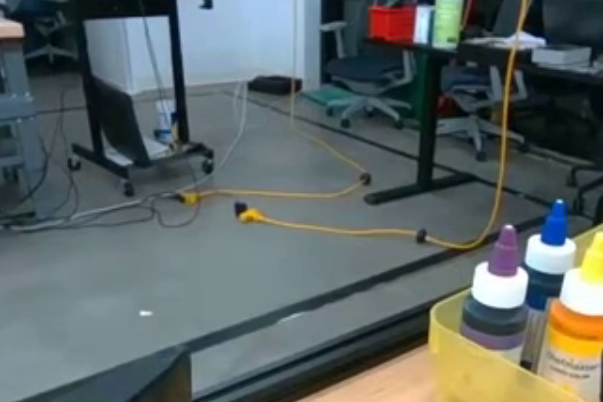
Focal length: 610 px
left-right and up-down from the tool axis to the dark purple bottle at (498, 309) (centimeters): right by 6.8; down by 6.9
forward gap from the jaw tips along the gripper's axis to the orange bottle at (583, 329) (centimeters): 17.7
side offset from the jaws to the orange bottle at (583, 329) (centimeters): right by 10.8
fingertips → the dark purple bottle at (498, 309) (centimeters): 21.3
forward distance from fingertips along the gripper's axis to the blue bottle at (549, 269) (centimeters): 22.9
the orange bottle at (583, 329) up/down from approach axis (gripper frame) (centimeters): down by 7.4
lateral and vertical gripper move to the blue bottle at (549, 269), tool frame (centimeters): right by 10.6; down by 6.1
